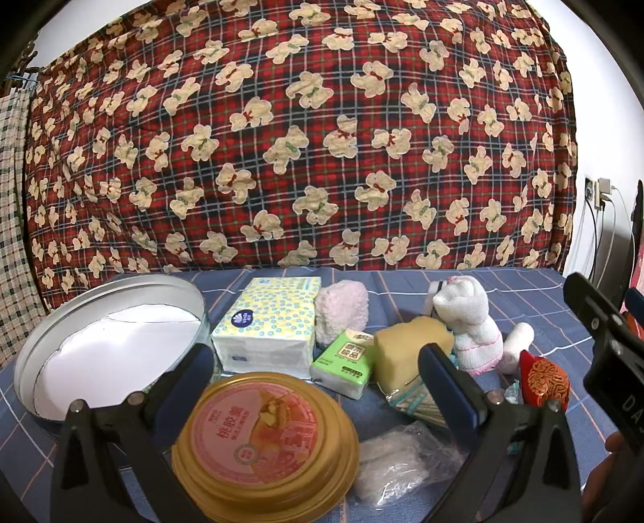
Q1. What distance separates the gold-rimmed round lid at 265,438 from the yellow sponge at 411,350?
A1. Roughly 5.2 in.

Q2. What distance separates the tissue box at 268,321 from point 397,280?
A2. Roughly 11.1 in.

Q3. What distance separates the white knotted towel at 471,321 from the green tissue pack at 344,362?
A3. Roughly 4.8 in.

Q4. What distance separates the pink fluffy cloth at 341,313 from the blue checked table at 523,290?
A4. Roughly 16.4 in.

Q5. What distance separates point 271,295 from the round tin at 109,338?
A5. Roughly 9.5 in.

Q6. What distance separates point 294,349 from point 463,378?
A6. Roughly 6.0 in.

